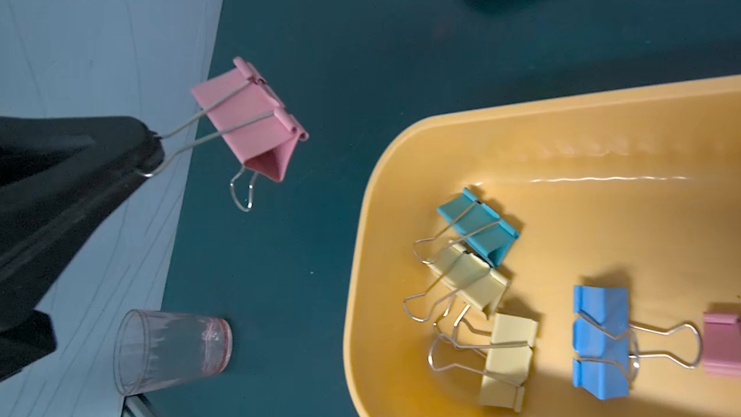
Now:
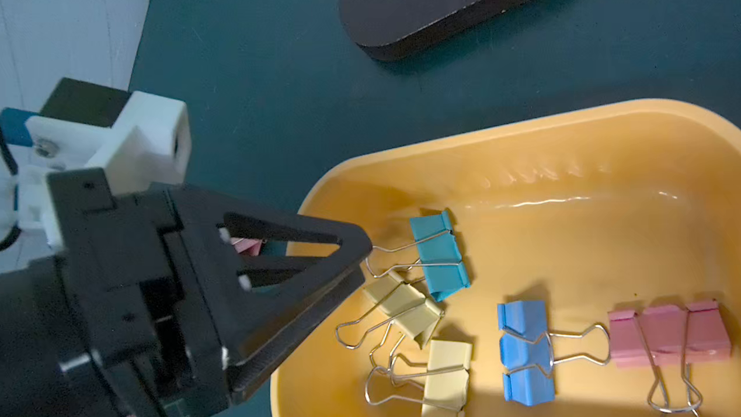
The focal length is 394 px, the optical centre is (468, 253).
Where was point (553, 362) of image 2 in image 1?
[631, 357]
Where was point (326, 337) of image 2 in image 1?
[395, 295]
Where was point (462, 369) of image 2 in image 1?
[526, 346]
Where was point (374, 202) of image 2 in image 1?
[450, 161]
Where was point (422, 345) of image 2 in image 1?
[488, 316]
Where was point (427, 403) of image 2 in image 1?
[488, 375]
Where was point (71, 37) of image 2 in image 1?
out of view
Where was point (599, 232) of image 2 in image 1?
[704, 219]
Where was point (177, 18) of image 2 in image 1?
out of view
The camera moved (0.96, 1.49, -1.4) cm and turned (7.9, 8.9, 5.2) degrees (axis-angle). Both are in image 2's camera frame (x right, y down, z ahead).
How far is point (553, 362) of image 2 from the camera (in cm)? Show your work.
In image 1: (631, 357)
Lens distortion: small
Without the rotation = (631, 357) rotated by (-7.9, -8.9, -5.2) degrees = (579, 398)
Parallax in y = 398 - 362 = 36 px
Pixels from centre = 398 - 253 = 145 px
Depth = (focal length * move down - pixels from centre * move ahead) / parallax = (394 * 1.49 - 145 * (-1.4)) / 36 = (587.06 - (-203)) / 36 = 790.06 / 36 = 21.9 cm
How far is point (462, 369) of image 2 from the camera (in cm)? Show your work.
In image 1: (526, 346)
Lens distortion: small, but non-square pixels can throw off triangulation
Depth ≈ 24.1 cm
